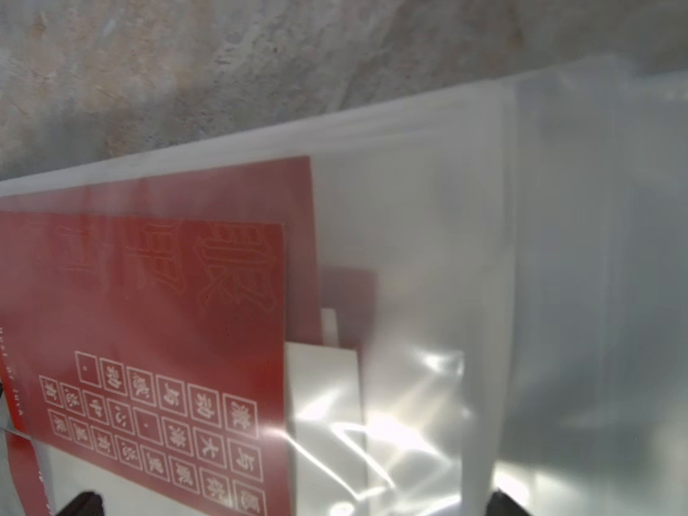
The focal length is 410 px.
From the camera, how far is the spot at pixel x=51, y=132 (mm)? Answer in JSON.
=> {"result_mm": 168}
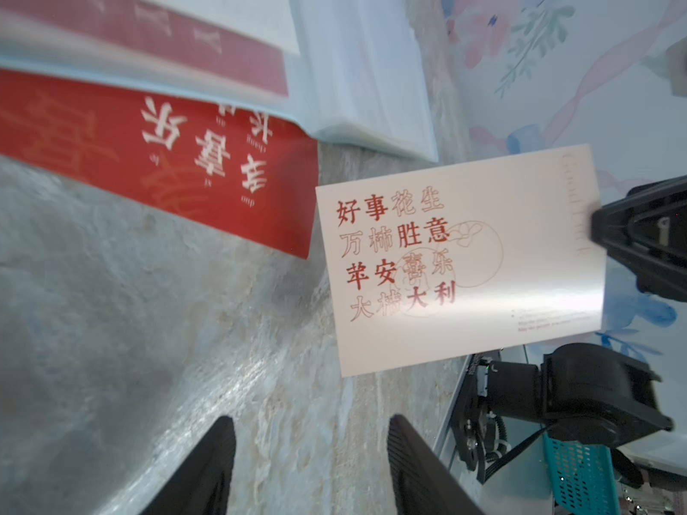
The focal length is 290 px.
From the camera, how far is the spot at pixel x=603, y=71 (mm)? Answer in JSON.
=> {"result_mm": 475}
